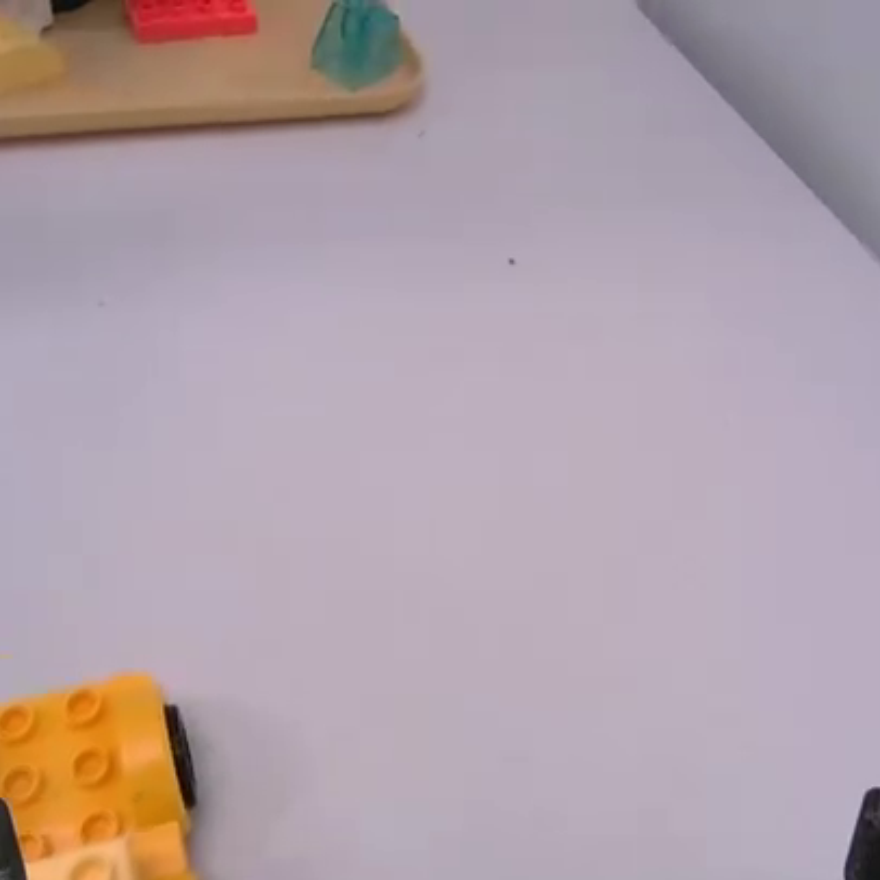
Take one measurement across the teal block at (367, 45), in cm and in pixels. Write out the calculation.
Actual size ≈ 4.5 cm
Edge pixels: (315, 45), (402, 45)
Size in pixels = 402 - 315 = 87 px
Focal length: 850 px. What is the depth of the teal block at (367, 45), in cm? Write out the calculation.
Depth = focal length * actual size / size in pixels = 850 * 4.5 / 87 = 44.0 cm
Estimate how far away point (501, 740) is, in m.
0.242
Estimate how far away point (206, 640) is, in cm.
25.0
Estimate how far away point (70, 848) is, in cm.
19.2
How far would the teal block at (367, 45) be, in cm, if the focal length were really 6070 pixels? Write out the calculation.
Depth = focal length * actual size / size in pixels = 6070 * 4.5 / 87 = 314.0 cm
